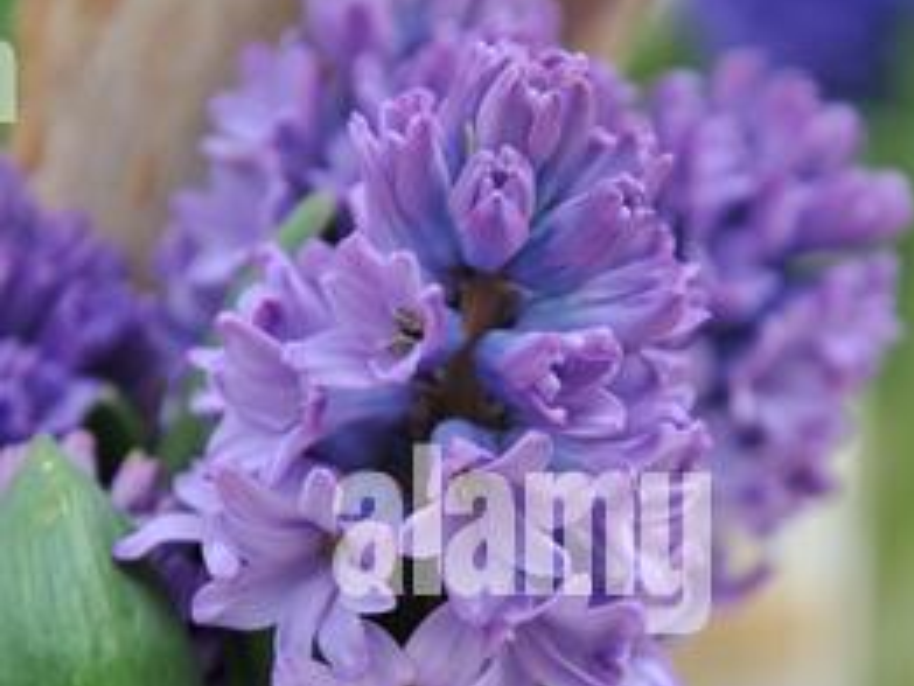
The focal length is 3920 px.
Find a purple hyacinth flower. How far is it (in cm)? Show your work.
Pixel: (779, 285)
Endpoints: (765, 61), (765, 572)
Span in pixels = 572 - 61 = 511 px
Actual span ≈ 10.5 cm
Depth = focal length * actual span / span in pixels = 3920 * 10.5 / 511 = 80.5 cm
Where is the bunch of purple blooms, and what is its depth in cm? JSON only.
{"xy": [502, 358], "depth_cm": 66.3}
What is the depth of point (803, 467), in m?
0.812
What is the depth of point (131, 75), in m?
0.833
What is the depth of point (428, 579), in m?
0.678
